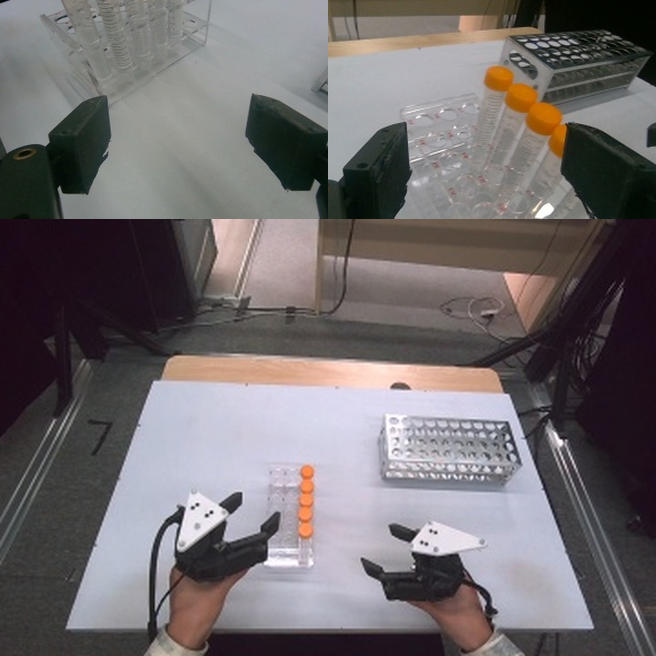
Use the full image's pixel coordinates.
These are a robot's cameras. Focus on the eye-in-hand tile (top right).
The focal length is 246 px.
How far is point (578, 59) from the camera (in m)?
0.344
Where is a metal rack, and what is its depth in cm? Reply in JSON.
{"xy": [583, 62], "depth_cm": 33.8}
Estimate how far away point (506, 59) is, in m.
0.380
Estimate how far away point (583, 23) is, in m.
1.213
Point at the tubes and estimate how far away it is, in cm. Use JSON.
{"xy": [521, 98], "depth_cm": 16.1}
